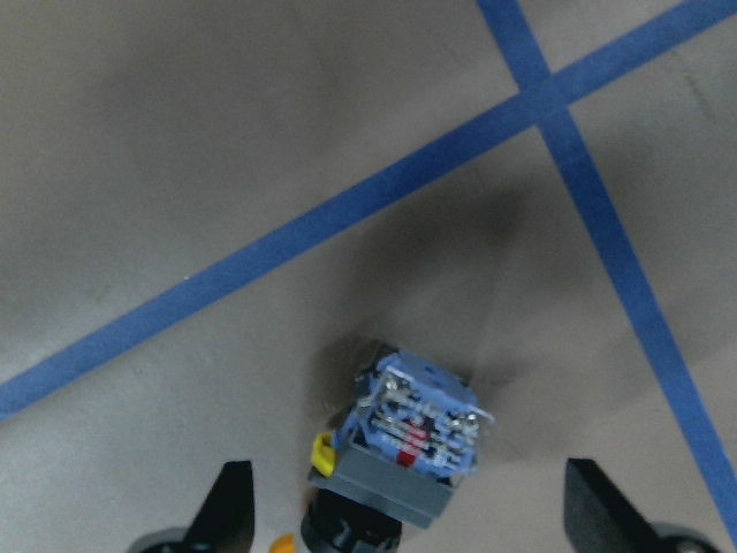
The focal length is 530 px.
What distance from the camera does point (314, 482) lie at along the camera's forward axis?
149 millimetres

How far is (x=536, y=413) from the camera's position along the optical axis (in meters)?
0.17

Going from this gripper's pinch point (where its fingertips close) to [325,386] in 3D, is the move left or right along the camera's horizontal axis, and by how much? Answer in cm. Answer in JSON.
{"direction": "left", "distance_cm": 2.7}

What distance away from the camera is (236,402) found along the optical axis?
0.17m

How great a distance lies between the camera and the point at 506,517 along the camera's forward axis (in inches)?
7.05

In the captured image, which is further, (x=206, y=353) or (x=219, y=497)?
(x=206, y=353)

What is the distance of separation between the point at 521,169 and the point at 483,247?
0.083 ft

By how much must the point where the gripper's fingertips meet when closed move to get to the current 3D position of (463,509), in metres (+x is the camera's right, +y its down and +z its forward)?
(0.018, 0.020, 0.018)

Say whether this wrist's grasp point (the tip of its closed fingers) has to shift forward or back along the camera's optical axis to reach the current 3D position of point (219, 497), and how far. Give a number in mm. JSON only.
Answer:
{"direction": "back", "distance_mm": 35}

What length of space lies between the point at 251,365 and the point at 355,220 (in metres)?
0.06

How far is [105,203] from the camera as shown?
15.8cm

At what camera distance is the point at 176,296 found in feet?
0.54

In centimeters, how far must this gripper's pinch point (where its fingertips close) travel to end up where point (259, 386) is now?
5.4

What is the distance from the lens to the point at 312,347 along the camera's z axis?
167mm

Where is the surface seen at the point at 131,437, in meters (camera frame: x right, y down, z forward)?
(-0.078, 0.052, 0.172)

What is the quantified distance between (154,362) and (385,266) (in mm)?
78

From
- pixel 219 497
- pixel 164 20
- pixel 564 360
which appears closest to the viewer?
pixel 219 497

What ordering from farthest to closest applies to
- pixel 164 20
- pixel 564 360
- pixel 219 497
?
pixel 564 360, pixel 164 20, pixel 219 497

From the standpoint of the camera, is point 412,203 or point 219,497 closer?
point 219,497

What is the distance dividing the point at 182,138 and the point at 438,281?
0.09 meters

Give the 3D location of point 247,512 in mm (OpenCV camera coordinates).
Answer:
(-33, 62, 139)

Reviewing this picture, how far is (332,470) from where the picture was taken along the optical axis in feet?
0.48

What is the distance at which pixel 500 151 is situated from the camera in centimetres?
15.6

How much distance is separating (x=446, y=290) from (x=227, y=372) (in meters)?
0.07

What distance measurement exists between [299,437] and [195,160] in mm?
92

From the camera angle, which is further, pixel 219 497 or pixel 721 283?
pixel 721 283

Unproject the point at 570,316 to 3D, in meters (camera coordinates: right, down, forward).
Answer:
(0.061, 0.013, 0.166)
